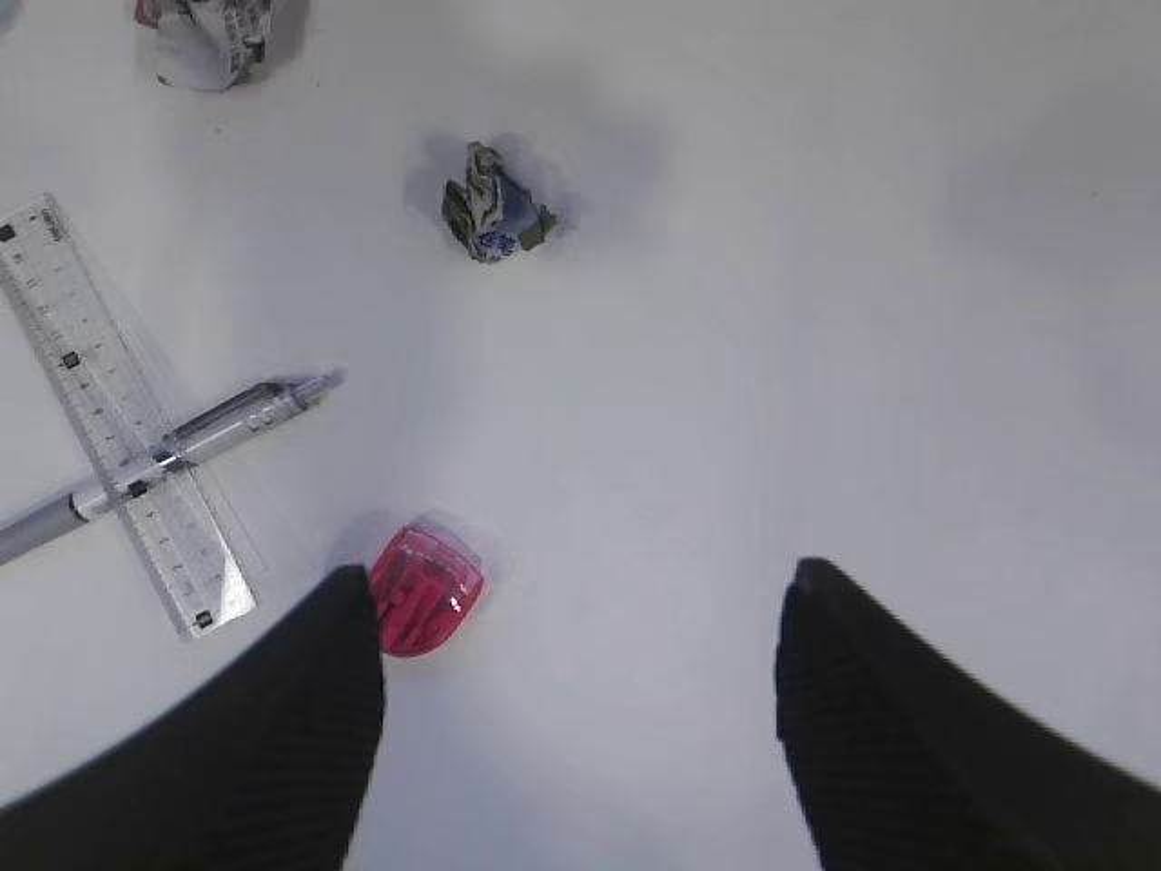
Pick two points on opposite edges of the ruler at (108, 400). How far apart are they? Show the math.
Real size ≈ 16.0 cm
Endpoints: (11, 213), (224, 624)
Size in the image = sqrt((224 - 11)^2 + (624 - 213)^2) = 463 px
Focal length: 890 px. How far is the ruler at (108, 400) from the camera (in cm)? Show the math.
Distance from the camera = focal length * real size / size in the image = 890 * 16.0 / 463 = 30.8 cm
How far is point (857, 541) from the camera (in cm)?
33.2
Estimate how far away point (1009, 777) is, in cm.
7.0
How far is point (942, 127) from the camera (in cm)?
32.4
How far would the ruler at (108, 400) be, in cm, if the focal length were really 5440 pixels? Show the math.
Distance from the camera = focal length * real size / size in the image = 5440 * 16.0 / 463 = 188.0 cm
